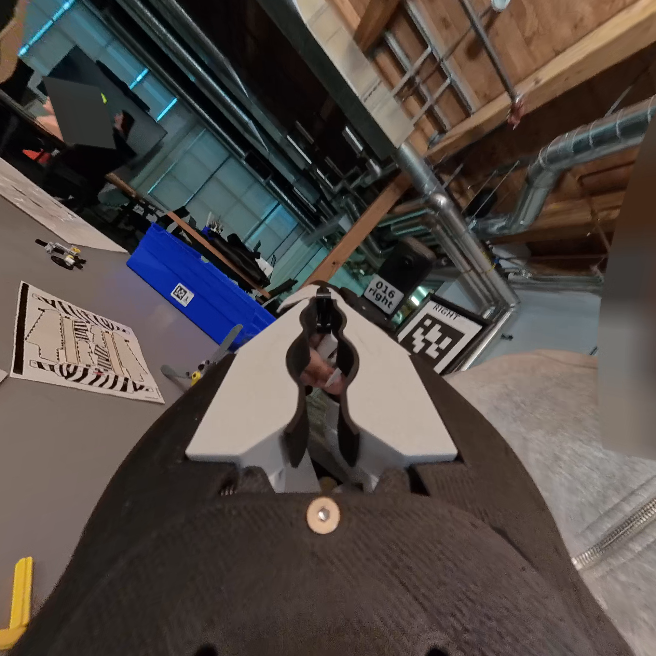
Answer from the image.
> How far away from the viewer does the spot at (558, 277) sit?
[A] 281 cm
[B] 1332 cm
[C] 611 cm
[A] 281 cm
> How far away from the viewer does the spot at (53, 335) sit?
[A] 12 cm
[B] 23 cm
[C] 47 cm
[B] 23 cm
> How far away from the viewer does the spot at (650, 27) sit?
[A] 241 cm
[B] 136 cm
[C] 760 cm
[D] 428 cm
[B] 136 cm
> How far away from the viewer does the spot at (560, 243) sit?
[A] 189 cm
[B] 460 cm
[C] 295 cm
[C] 295 cm
